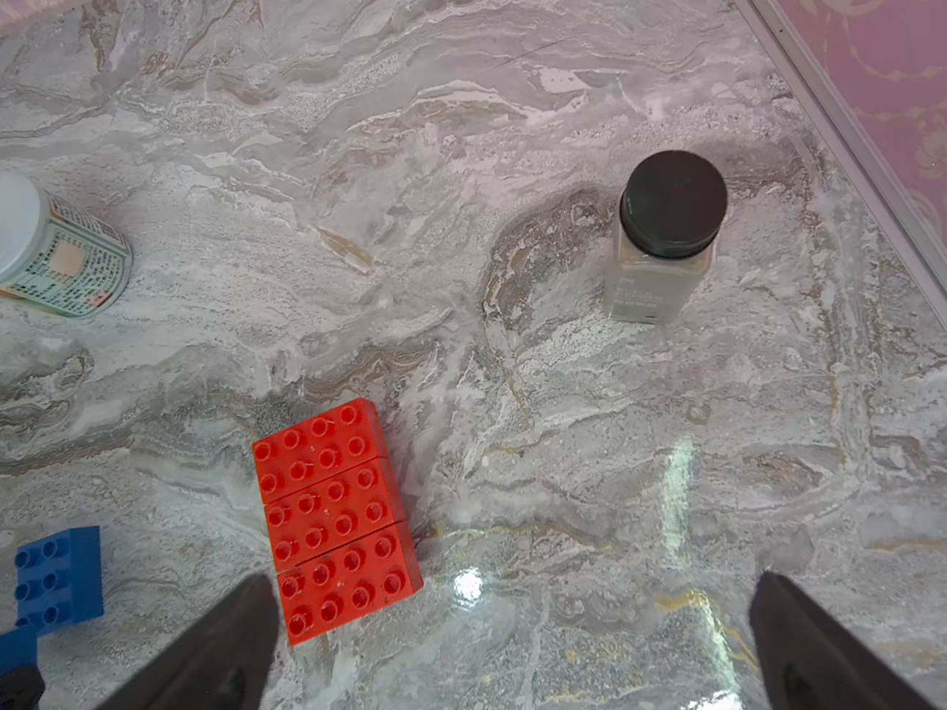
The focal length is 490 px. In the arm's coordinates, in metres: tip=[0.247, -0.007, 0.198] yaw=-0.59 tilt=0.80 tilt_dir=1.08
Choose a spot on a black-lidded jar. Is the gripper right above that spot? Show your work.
Black-lidded jar: pixel (676, 194)
Spot straight below the gripper: (545, 542)
Error right in the image ≈ 0.060 m
Error up in the image ≈ 0.133 m
Image right, in the arm's axes = (cos(yaw), sin(yaw)) = (cos(-0.59), sin(-0.59)) = (0.831, -0.556)
Image up, in the arm's axes = (-sin(yaw), cos(yaw)) = (0.556, 0.831)
Move = error right * image right + error up * image up = 0.060 * (0.831, -0.556) + 0.133 * (0.556, 0.831) = (0.124, 0.077) m
New position = tip + move = (0.247, -0.007) + (0.124, 0.077) = (0.371, 0.070) m
Length of the move = sqrt(0.124^2 + 0.077^2) = 0.146 m
Lined up (within 0.02 m)? 0.146 >= 0.02, so no
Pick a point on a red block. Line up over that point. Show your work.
Red block: pixel (356, 580)
Spot straight below the gripper: (545, 542)
Error right in the image ≈ -0.092 m
Error up in the image ≈ -0.016 m
Image right, in the arm's axes = (cos(yaw), sin(yaw)) = (cos(-0.59), sin(-0.59)) = (0.831, -0.556)
Image up, in the arm's axes = (-sin(yaw), cos(yaw)) = (0.556, 0.831)
Move = error right * image right + error up * image up = -0.092 * (0.831, -0.556) + (-0.016) * (0.556, 0.831) = (-0.085, 0.038) m
New position = tip + move = (0.247, -0.007) + (-0.085, 0.038) = (0.162, 0.031) m
Length of the move = sqrt((-0.085)^2 + 0.038^2) = 0.093 m
Lined up to begin with (within 0.02 m)? 0.093 >= 0.02, so no
